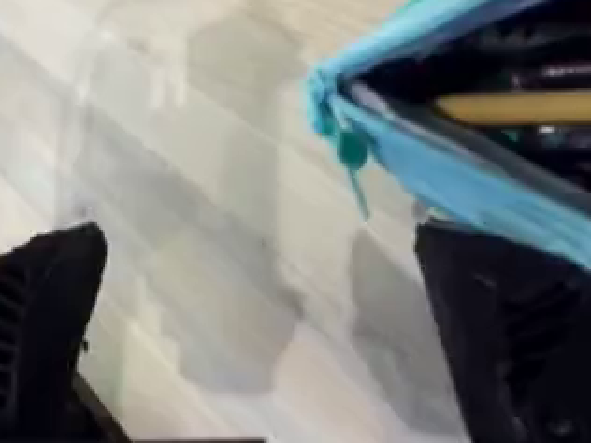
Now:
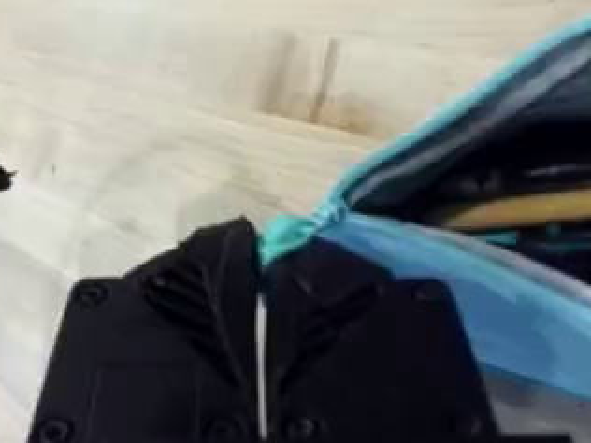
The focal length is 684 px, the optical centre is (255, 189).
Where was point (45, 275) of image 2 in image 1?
[58, 90]
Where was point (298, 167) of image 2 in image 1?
out of view
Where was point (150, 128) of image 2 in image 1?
out of view
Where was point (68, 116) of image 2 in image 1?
out of view
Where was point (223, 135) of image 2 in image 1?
out of view
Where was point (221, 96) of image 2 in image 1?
out of view
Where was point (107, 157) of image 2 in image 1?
out of view
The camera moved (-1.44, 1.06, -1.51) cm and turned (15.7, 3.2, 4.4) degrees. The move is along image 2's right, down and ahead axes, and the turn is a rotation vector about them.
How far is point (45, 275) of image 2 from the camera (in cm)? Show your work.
Match in image 1: (58, 90)
Lens distortion: small
Without the rotation = (58, 90) rotated by (-15.7, -3.2, -4.4) degrees = (16, 296)
Disparity in x = 16 - 45 = -29 px
Pixels from centre = 16 - 255 = -239 px
Depth = (focal length × move right - pixels from centre × move ahead) / disparity = (684 × (-1.44) - (-239) × (-1.51)) / (-29) = (-984.96 - 360.89) / (-29) = -1345.85 / (-29) = 46.4 cm
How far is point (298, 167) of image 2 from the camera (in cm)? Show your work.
Match in image 1: out of view, so can't triangulate
Depth ≈ 35.0 cm
